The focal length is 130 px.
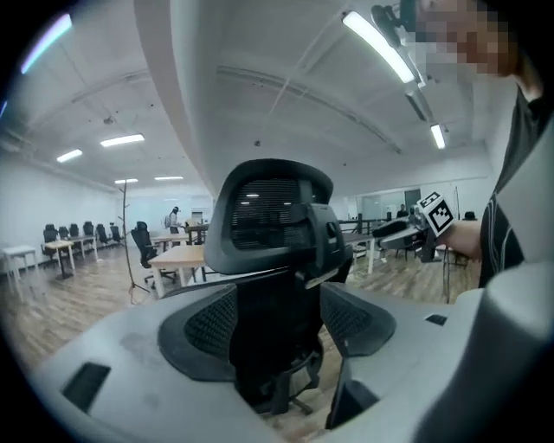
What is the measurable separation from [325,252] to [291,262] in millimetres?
57

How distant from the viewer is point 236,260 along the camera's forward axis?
0.189m

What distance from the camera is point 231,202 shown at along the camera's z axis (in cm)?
21.3

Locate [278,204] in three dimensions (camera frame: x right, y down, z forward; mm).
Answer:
(-1, -30, 242)

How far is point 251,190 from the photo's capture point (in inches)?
8.77

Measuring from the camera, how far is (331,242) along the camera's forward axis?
210 mm

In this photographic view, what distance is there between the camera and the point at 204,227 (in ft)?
6.568

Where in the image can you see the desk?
(178, 257)

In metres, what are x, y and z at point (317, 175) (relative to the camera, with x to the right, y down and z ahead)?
(0.084, -0.100, 0.271)

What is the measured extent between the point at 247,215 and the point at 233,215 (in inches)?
0.95

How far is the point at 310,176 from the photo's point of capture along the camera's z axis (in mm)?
261

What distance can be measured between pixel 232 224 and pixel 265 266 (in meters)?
0.089

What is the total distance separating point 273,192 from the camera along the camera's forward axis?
235 mm

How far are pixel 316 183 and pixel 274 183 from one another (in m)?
0.105

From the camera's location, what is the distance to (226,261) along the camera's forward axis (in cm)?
18.6
